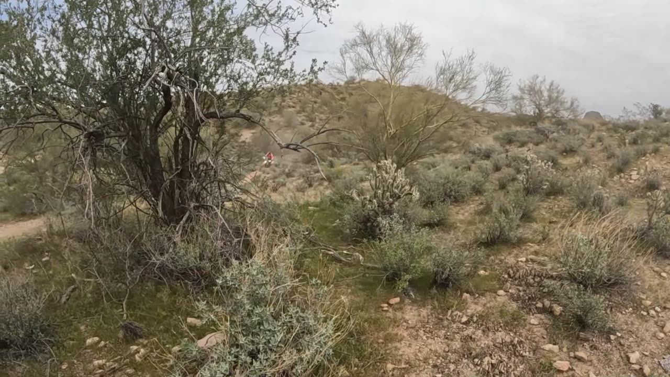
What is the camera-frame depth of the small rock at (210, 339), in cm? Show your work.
Edge pixels: (198, 346), (224, 333)
True size across the line of sight ≈ 23.0 cm
Size in pixels = √((224 - 198)² + (346 - 333)²) = 29 px
Focal length ≈ 410 px
Distance from the camera = focal length × true size / size in pixels = 410 × 23.0 / 29 = 325.2 cm
